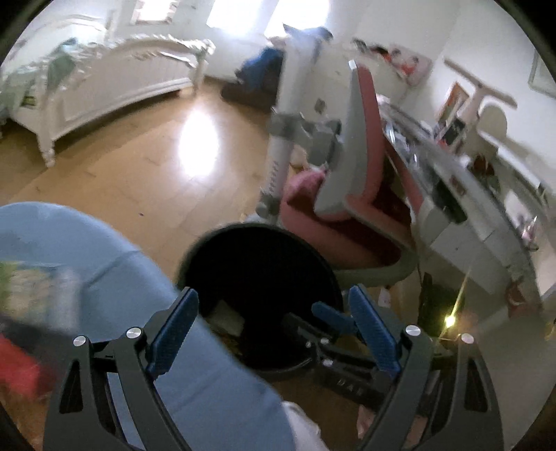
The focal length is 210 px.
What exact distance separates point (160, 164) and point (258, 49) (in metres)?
2.52

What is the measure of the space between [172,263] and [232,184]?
0.61 m

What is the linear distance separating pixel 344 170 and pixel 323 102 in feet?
6.28

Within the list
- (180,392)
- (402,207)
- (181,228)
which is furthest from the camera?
(181,228)

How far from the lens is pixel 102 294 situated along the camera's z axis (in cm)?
13.1

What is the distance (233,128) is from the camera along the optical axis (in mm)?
1700

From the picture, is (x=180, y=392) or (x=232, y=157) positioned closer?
(x=180, y=392)

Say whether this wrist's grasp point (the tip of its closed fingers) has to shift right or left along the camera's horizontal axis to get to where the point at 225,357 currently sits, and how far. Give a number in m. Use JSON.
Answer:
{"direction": "left", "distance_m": 0.039}

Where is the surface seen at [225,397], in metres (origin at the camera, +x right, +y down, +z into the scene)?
(-0.036, 0.127, 0.124)

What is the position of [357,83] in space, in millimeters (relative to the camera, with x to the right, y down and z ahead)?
(166, -293, 323)

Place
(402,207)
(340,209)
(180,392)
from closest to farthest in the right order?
1. (180,392)
2. (340,209)
3. (402,207)

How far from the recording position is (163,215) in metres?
0.88

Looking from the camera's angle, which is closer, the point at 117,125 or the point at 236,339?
the point at 236,339

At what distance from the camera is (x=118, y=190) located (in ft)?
2.82

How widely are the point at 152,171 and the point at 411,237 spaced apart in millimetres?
1212

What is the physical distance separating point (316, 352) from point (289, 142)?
576 mm

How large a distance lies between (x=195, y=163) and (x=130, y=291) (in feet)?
3.96

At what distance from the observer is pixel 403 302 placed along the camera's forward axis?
0.77 metres

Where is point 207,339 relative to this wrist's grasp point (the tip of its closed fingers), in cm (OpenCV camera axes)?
(-5.3, 5.4, 2.3)

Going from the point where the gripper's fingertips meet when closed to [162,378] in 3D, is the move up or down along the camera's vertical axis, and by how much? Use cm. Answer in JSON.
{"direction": "down", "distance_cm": 7.5}

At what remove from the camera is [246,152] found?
1485 mm

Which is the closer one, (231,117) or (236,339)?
(236,339)

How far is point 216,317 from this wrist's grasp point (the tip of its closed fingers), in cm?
44.5

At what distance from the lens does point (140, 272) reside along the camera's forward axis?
16.1 centimetres

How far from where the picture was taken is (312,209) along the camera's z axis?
0.56m

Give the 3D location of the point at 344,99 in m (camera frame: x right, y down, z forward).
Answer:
(0.691, -1.288, 1.705)

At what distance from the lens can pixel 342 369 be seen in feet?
0.39
